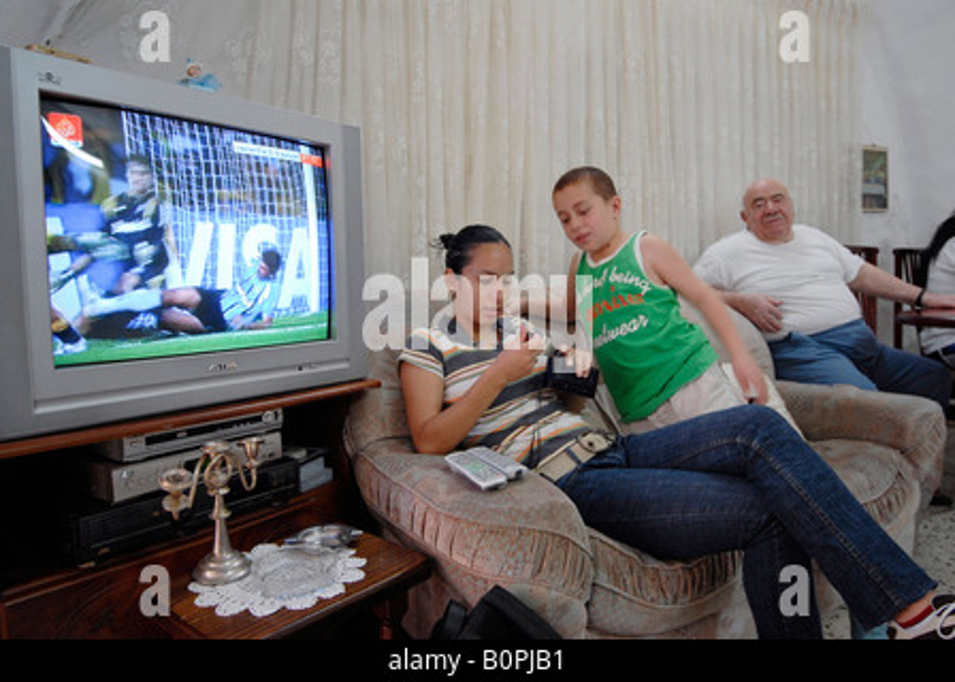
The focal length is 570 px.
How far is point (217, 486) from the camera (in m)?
1.025
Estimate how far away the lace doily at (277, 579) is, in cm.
101.6
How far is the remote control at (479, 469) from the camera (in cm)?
113.1
